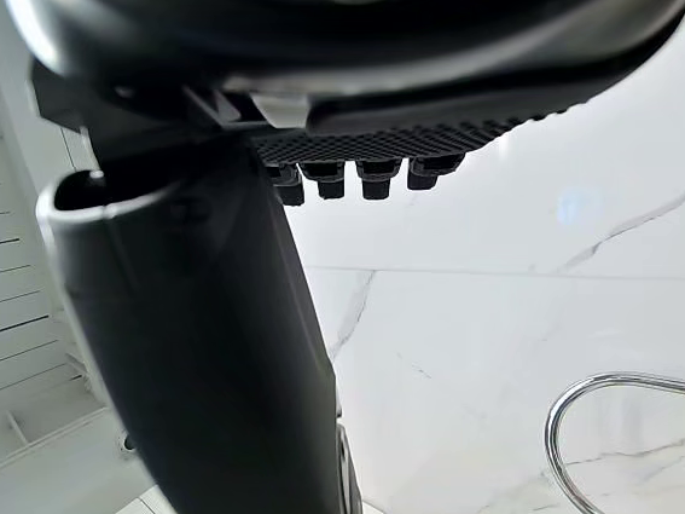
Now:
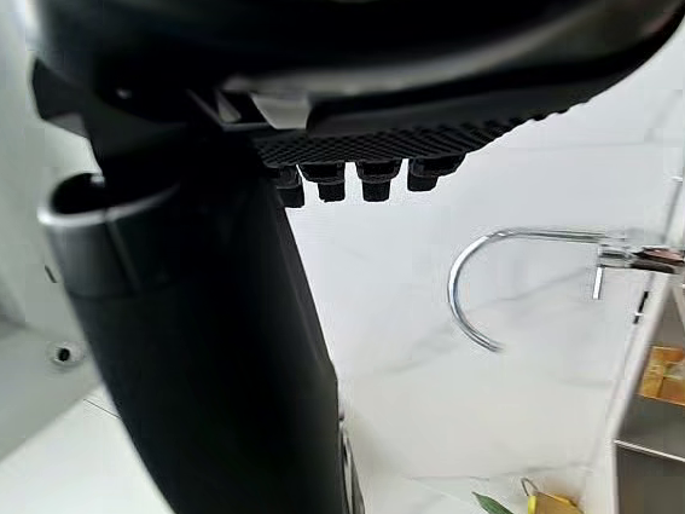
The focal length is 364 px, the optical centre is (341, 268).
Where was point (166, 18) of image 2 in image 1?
on the gripper
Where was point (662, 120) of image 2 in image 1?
out of view
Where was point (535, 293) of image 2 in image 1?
[661, 453]
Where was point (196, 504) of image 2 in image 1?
on the gripper
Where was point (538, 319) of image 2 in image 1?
[666, 488]
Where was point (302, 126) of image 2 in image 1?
on the gripper
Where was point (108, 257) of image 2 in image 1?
on the gripper
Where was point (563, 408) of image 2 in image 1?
out of view
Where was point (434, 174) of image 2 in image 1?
on the gripper
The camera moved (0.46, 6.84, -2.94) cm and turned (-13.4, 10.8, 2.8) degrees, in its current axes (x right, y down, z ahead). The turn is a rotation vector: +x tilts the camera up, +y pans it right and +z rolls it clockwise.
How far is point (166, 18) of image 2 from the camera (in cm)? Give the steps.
In image 1: it moves with the camera, so can't triangulate
Depth: about 4.4 cm
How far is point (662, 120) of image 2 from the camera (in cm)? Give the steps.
In image 1: out of view, so can't triangulate
Depth: about 53.8 cm
